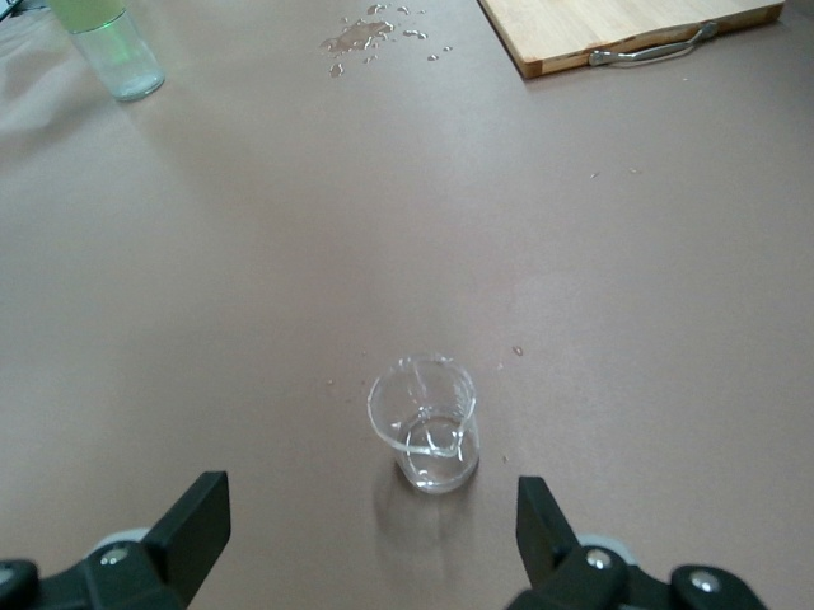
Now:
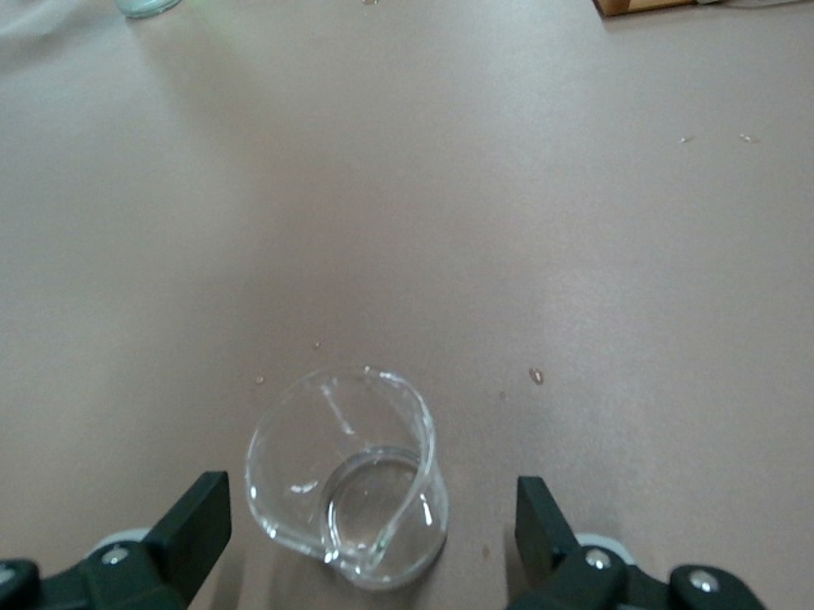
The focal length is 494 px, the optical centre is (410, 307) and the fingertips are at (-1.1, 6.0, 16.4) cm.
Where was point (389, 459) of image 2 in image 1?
[435, 415]
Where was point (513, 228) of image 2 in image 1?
[485, 252]
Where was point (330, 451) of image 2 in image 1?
[411, 404]
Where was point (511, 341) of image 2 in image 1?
[497, 330]
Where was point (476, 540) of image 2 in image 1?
[497, 454]
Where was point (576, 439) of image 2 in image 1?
[549, 385]
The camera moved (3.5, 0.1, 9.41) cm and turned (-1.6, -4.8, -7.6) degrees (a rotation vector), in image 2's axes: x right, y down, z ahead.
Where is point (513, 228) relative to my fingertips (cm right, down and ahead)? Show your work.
Match in image 1: (485, 252)
Lens distortion: small
Corrected for the turn = (485, 252) rotated by (1.6, 4.8, 7.6) degrees = (536, 250)
Shift in x = 536 − 513 = 23 px
Pixels from centre = 536 − 410 = 126 px
Depth = (focal length × move right − pixels from centre × move ahead) / shift = (494 × 3.5 − 126 × 9.41) / 23 = (1729 − 1185.66) / 23 = 543.34 / 23 = 23.6 cm
Right of the camera = (x − centre x) × depth / focal length = (513 − 410) × 23.6 / 494 = 4.9 cm
Down from the camera = (y − centre y) × depth / focal length = (228 − 307) × 23.6 / 494 = -3.8 cm
Offset = (right, down, depth) − fingertips = (4.9, -3.8, 23.6) − (-1.1, 6.0, 16.4) = (6.0, -9.8, 7.2) cm
Between the fingers? no
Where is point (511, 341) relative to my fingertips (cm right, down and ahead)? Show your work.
Match in image 1: (497, 330)
Lens distortion: small
Corrected for the turn = (497, 330) rotated by (1.6, 4.8, 7.6) degrees = (537, 331)
Shift in x = 537 − 511 = 26 px
Pixels from centre = 537 − 410 = 127 px
Depth = (focal length × move right − pixels from centre × move ahead) / shift = (494 × 3.5 − 127 × 9.41) / 26 = (1729 − 1195.07) / 26 = 533.93 / 26 = 20.5 cm
Right of the camera = (x − centre x) × depth / focal length = (511 − 410) × 20.5 / 494 = 4.2 cm
Down from the camera = (y − centre y) × depth / focal length = (341 − 307) × 20.5 / 494 = 1.4 cm
Offset = (right, down, depth) − fingertips = (4.2, 1.4, 20.5) − (-1.1, 6.0, 16.4) = (5.3, -4.6, 4.1) cm
Between the fingers? no
